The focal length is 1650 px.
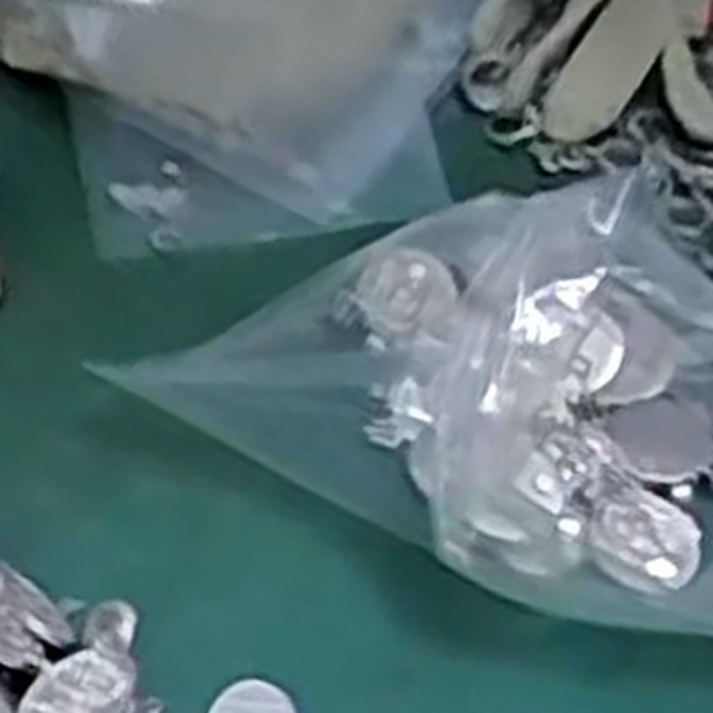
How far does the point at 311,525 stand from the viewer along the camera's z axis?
0.563 metres

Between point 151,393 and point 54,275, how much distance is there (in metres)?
0.110

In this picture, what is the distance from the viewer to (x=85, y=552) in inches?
22.12

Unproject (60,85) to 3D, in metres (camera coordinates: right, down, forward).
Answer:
(-0.130, -0.119, 0.735)

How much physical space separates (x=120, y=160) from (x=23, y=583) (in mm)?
235

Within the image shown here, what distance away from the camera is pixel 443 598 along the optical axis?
55.2 centimetres

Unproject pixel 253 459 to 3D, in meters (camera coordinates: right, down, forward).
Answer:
(-0.036, 0.036, 0.569)

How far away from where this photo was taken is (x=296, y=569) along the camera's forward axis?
558 mm

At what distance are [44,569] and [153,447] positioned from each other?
2.47 inches

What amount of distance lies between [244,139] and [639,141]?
171 millimetres

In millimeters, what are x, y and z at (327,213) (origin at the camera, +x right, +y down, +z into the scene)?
(-12, -59, 695)

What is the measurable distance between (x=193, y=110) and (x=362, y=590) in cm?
25.2

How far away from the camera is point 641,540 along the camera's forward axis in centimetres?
56.6

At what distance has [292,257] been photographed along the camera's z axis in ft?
2.220

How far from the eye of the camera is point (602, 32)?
743 mm

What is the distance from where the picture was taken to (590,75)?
0.738 m

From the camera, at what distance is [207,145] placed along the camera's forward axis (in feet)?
2.339
